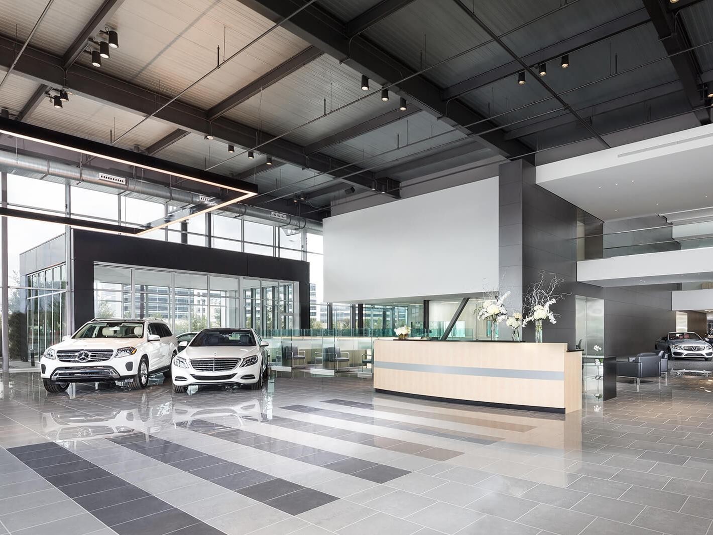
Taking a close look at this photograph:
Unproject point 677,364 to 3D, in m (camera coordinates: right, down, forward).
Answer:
(12.93, 3.90, 19.75)

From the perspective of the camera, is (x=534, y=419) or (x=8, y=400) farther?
(x=8, y=400)

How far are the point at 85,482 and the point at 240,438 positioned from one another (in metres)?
1.96

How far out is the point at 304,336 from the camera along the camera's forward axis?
14289 millimetres

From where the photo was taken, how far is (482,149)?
1354 centimetres

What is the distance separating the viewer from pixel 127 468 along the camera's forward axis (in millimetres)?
4754

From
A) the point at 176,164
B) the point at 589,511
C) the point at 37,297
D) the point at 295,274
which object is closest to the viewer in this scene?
the point at 589,511

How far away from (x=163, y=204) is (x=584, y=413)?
594 inches

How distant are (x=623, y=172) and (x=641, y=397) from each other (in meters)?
5.43

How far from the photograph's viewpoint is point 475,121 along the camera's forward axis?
456 inches

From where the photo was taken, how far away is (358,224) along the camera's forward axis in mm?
18062

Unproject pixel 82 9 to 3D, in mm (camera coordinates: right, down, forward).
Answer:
(-4318, -4076, 7730)

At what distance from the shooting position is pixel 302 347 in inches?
562

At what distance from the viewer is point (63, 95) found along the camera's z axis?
30.9ft

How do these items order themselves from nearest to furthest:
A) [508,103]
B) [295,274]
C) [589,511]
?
[589,511] < [508,103] < [295,274]

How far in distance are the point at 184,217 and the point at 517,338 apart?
7.51m

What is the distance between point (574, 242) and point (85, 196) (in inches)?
626

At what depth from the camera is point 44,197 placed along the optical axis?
15336 millimetres

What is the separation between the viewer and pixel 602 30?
8.16 metres

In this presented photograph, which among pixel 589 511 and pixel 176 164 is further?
pixel 176 164

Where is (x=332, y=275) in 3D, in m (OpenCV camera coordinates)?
(-0.92, 0.31, 18.98)

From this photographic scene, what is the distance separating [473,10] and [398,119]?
12.4 feet

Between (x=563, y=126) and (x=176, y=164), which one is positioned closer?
(x=176, y=164)
